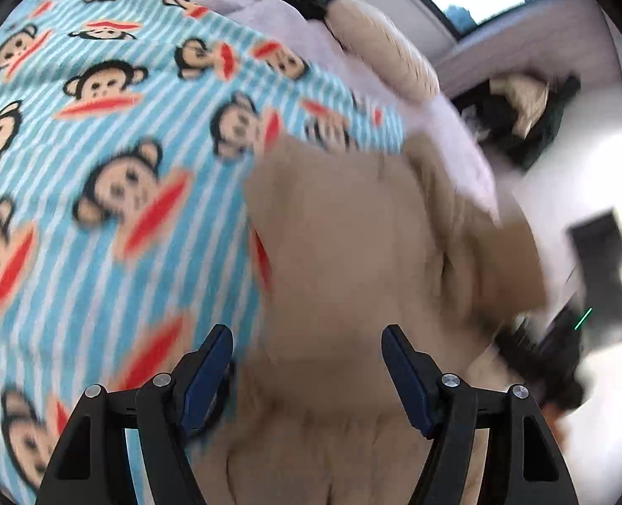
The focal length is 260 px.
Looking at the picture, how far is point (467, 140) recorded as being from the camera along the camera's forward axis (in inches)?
33.42

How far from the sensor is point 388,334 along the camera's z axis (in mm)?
101

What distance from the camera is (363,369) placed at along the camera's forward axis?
5.27 inches

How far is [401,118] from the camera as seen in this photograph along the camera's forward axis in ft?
1.255

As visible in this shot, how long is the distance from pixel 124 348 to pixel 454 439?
0.426 feet

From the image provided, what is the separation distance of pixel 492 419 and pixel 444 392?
0.072 ft

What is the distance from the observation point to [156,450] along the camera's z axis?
37 millimetres

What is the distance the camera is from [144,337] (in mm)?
98

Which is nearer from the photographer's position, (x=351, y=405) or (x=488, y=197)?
(x=351, y=405)

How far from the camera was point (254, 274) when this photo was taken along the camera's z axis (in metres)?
0.151

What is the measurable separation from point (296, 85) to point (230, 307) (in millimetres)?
226

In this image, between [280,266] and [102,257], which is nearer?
[102,257]

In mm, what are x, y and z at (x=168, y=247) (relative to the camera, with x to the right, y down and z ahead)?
(-74, -3, 120)

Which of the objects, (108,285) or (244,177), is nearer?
(108,285)

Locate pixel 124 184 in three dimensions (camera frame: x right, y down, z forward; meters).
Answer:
(-0.102, -0.038, 0.111)

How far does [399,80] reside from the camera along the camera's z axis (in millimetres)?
460

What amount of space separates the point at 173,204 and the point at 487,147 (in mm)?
2290

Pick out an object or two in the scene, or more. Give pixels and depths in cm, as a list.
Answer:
- cartoon monkey faces (124, 184): 11.1 cm
- beige soft-fabric garment (346, 247): 15.5 cm
